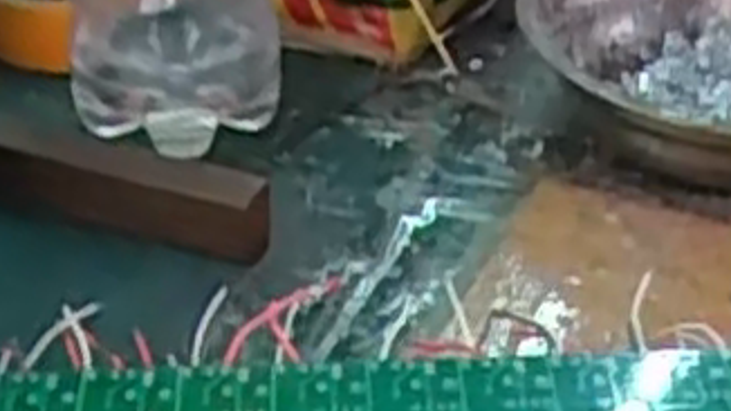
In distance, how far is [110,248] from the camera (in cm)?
43.8

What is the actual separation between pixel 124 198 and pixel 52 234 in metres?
0.029

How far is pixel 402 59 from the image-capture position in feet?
1.687

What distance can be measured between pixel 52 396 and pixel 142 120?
0.487 feet

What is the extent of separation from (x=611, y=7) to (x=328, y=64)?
0.097 metres

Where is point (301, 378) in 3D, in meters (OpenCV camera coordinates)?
(-0.014, 0.038, 0.336)

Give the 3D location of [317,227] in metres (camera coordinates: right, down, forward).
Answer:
(-0.014, 0.007, 0.440)

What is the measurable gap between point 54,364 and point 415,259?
4.72 inches

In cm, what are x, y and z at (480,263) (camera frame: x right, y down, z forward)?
(3.2, 1.6, 42.3)

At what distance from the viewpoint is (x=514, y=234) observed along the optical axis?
43.6 centimetres

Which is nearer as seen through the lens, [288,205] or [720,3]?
[288,205]

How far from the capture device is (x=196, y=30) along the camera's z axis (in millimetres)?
480

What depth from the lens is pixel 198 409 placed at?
0.328 meters

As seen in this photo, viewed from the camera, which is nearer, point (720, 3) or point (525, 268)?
point (525, 268)

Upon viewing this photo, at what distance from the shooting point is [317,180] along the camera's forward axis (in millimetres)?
457

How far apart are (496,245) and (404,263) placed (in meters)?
0.027

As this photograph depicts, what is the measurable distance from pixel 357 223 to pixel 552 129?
80 millimetres

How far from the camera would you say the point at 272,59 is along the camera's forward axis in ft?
1.563

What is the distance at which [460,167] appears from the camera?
470mm

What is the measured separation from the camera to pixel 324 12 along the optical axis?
0.516 m
